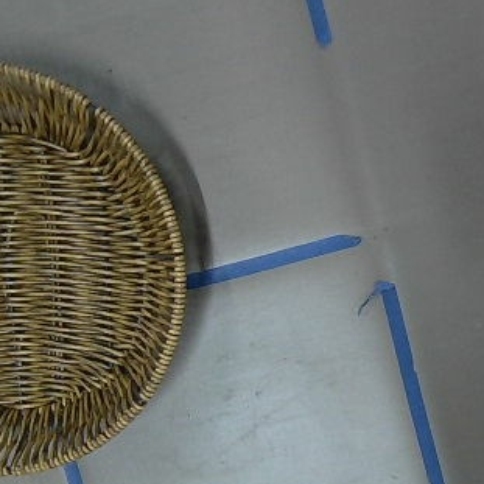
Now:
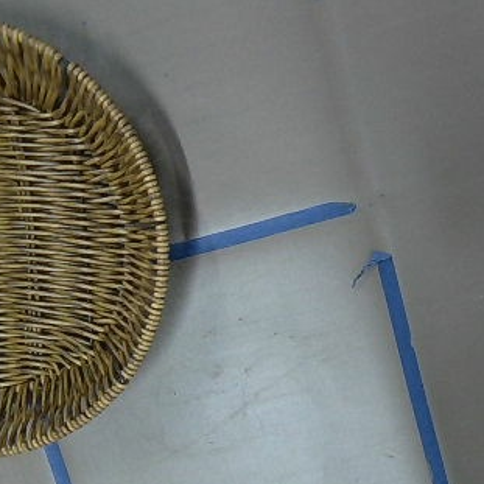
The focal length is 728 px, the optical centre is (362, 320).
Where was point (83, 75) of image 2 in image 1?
[109, 119]
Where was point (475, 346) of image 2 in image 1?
[474, 371]
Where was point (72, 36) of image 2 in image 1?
[99, 83]
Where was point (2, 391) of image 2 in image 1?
[25, 412]
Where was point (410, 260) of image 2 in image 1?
[412, 290]
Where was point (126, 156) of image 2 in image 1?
[148, 192]
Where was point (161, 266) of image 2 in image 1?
[178, 295]
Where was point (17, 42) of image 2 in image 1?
[49, 89]
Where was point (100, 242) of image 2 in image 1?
[121, 272]
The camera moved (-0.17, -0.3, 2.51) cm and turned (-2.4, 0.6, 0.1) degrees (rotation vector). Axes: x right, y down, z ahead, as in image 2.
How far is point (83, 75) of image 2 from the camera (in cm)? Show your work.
Same point in image 1: (109, 119)
Lens distortion: small
Without the rotation = (109, 119) rotated by (2.4, -0.6, -0.1) degrees = (97, 85)
Parallax in x = 97 − 83 = 14 px
Pixels from centre = 97 − 362 = -265 px
Depth = (focal length × move right − pixels from centre × move ahead) ÷ parallax = (728 × (-0.17) − (-265) × 2.51) ÷ 14 = (-123.76 − (-665.15)) ÷ 14 = 541.39 ÷ 14 = 38.7 cm
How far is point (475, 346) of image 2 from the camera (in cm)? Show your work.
Same point in image 1: (474, 371)
Lens distortion: small
Without the rotation = (474, 371) rotated by (2.4, -0.6, -0.1) degrees = (466, 340)
Parallax in x = 466 − 475 = -9 px, too small to triangulate
Estimated depth ≈ 45.0 cm
